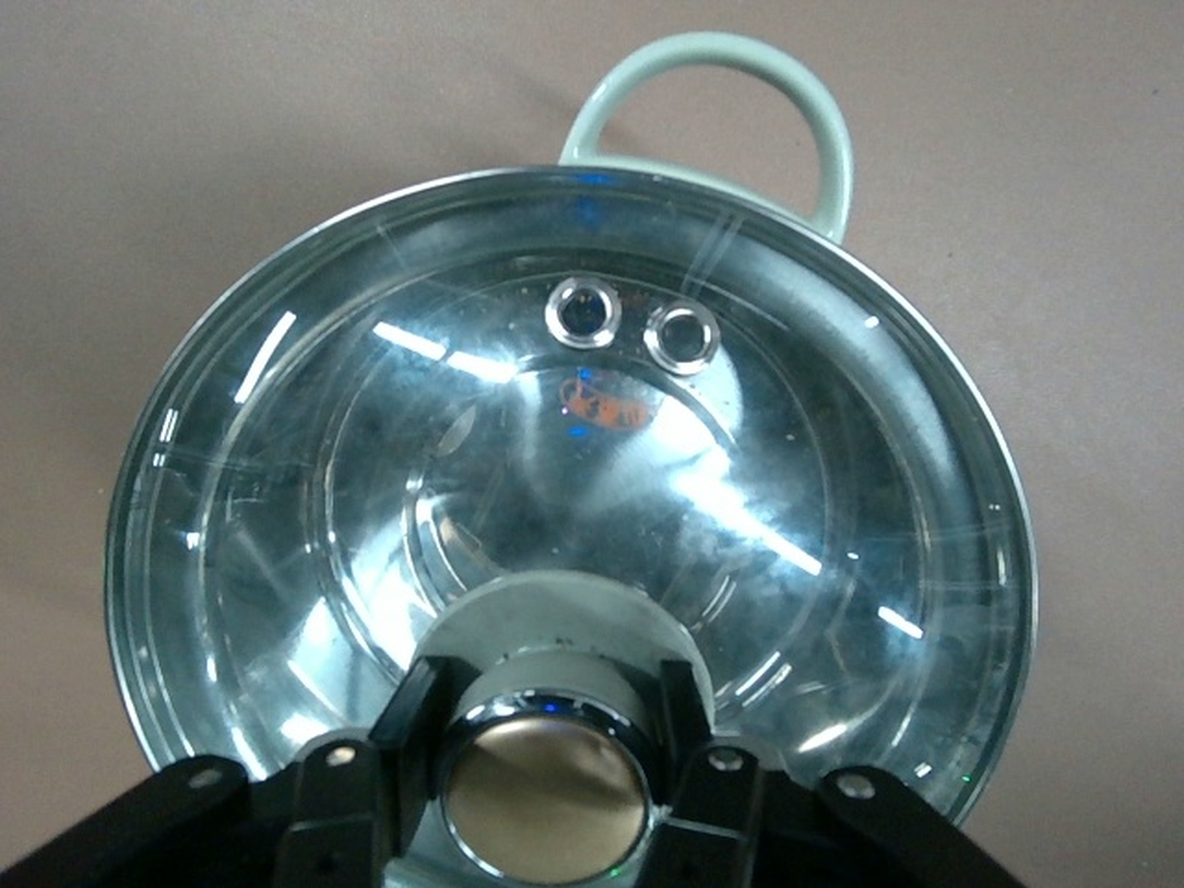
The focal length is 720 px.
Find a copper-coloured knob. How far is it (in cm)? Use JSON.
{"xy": [541, 792], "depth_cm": 13.4}
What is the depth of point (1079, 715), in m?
0.330
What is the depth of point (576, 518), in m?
0.195
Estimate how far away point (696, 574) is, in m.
0.197
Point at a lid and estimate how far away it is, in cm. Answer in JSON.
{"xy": [555, 426], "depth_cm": 19.0}
